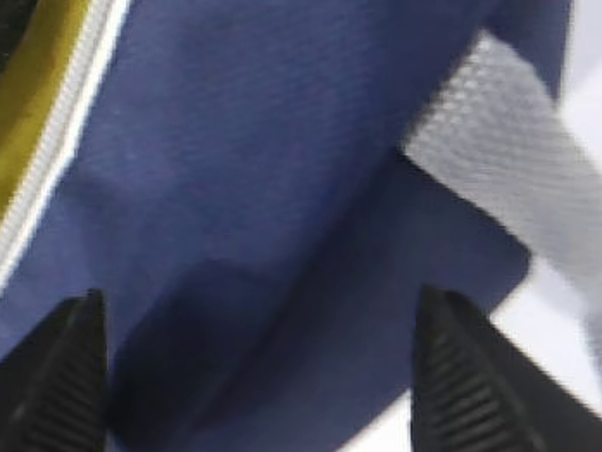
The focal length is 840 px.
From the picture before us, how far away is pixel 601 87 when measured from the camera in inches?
10.98

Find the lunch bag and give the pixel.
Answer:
(275, 137)

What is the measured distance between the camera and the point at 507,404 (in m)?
0.090

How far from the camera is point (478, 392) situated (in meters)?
0.095

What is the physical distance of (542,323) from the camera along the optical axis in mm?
280

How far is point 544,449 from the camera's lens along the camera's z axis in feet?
0.271
